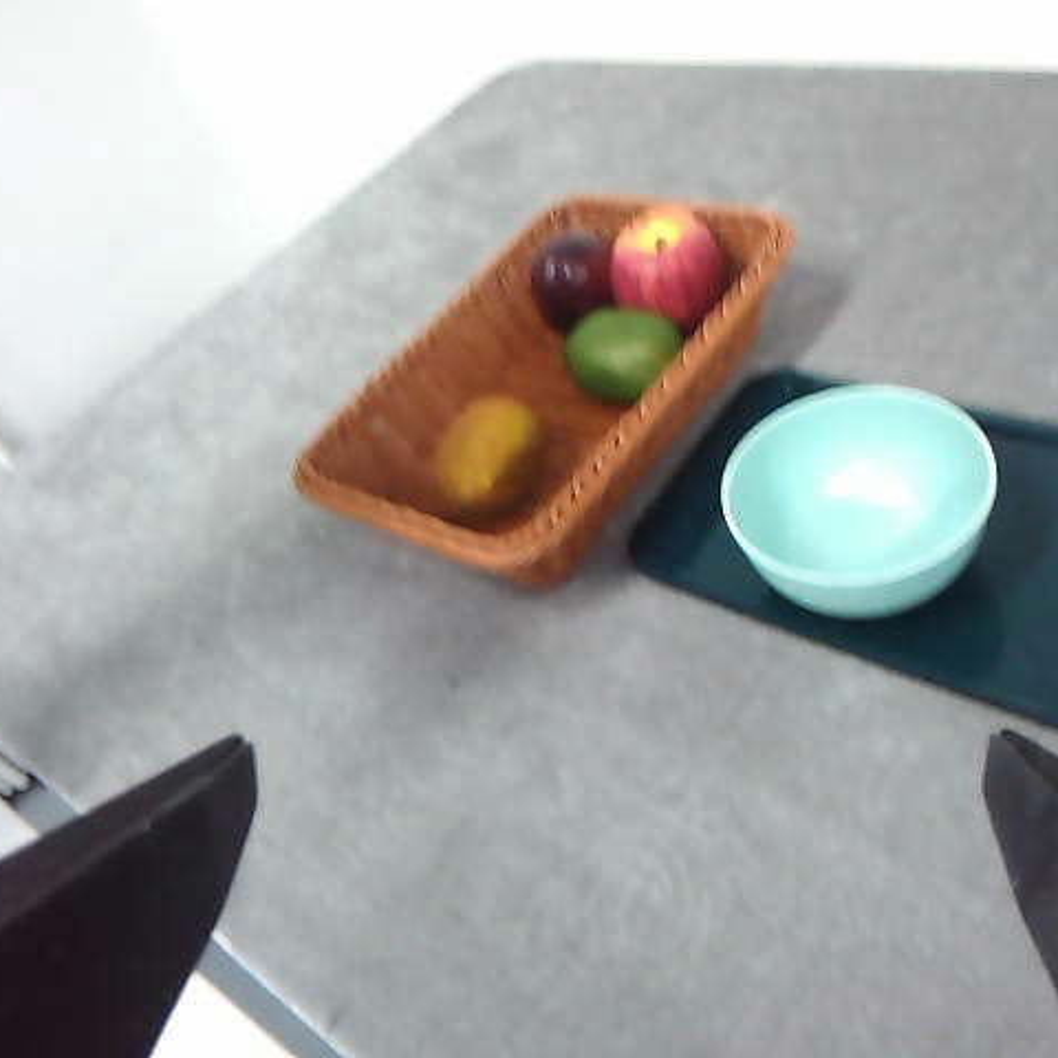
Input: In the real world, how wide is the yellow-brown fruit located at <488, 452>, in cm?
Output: Around 6.5 centimeters across.
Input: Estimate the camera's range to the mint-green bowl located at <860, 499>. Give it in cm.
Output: About 49.7 centimeters from the camera.
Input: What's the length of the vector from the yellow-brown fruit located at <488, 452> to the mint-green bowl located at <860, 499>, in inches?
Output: approx 7.8 inches
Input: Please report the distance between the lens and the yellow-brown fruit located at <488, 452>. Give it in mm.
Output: 542 millimeters.
